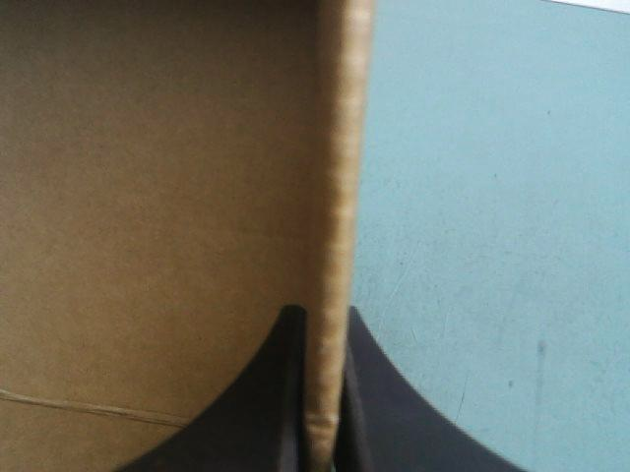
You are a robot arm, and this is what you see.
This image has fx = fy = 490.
Measured from the camera, point (153, 187) is 186 mm away.
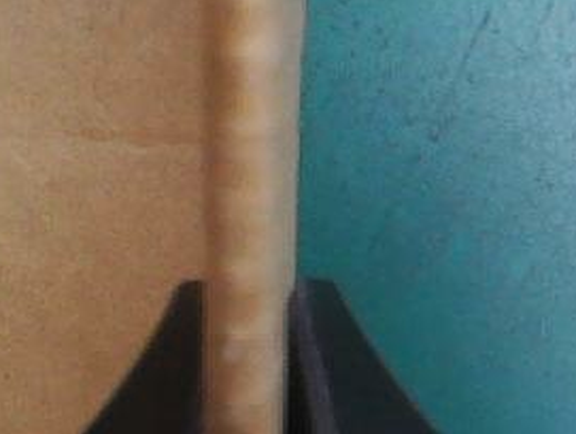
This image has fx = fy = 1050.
Measured from the camera, point (35, 88) is 184 mm away.
